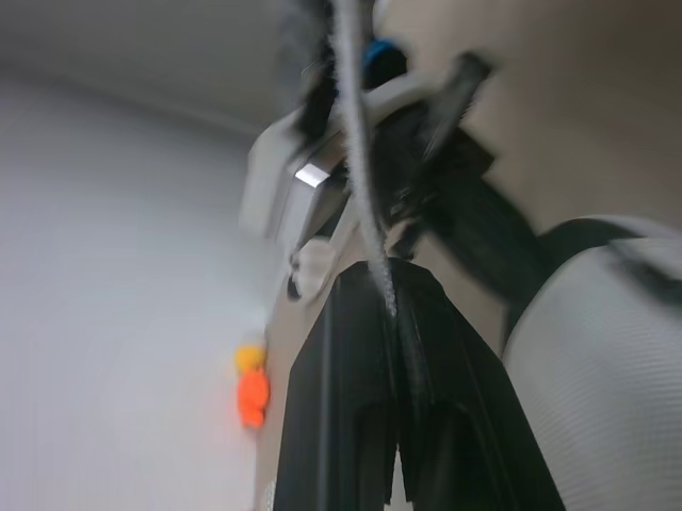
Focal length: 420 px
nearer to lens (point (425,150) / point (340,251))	point (425,150)
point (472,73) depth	15.5 cm
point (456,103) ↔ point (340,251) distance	40.6 cm
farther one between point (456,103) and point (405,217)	point (405,217)
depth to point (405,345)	6.5 cm
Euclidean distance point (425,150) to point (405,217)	3.3 cm
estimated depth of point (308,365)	6.3 cm
